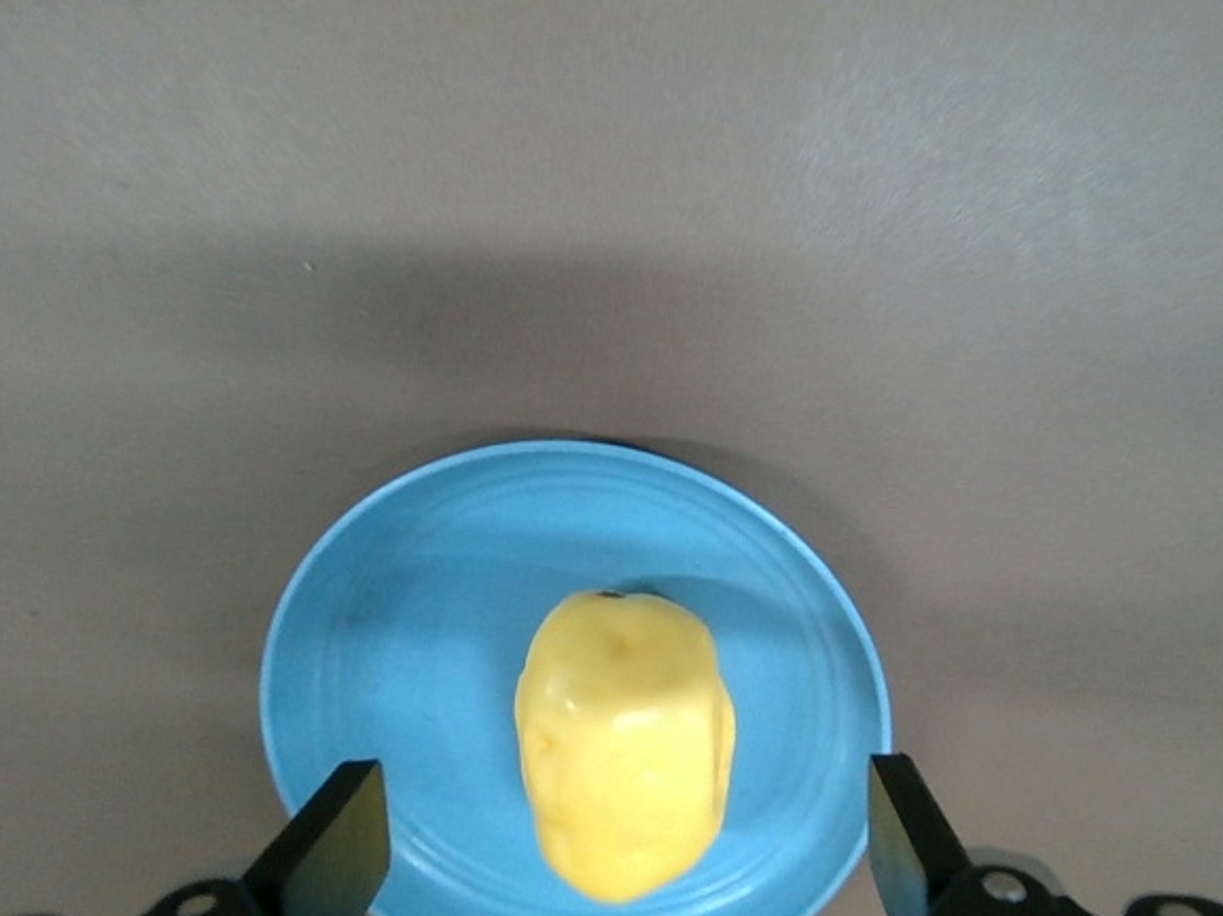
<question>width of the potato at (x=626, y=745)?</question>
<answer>0.061 m</answer>
